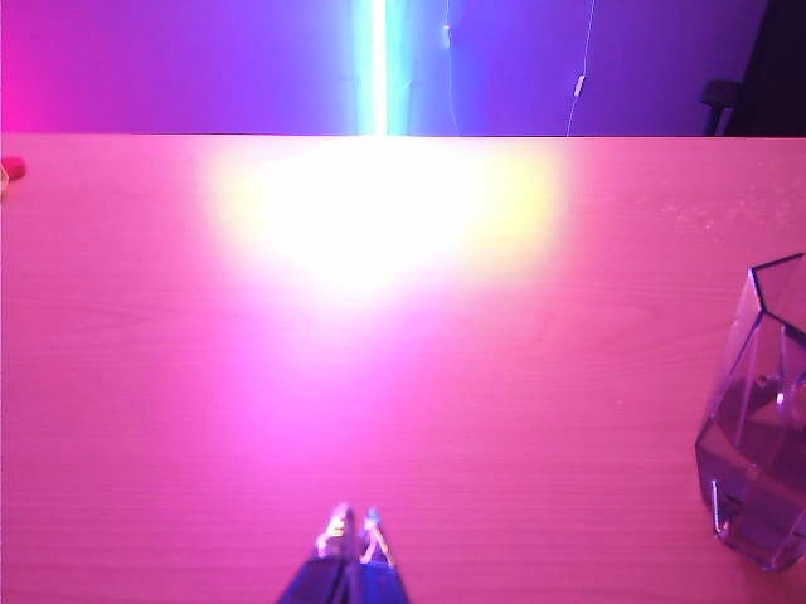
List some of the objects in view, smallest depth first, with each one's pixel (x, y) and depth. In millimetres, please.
- clear geometric glass vase: [751, 443], 201 mm
- red object: [14, 167], 556 mm
- black chair: [719, 95], 1393 mm
- neon light tube: [379, 92], 1715 mm

